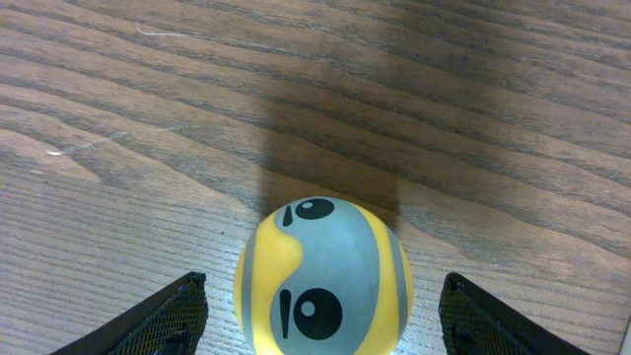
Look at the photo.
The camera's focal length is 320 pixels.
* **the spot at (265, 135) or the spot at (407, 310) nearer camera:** spot at (407, 310)
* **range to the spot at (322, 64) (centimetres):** 13.3
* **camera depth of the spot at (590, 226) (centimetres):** 12.9
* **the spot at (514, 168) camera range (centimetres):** 13.0
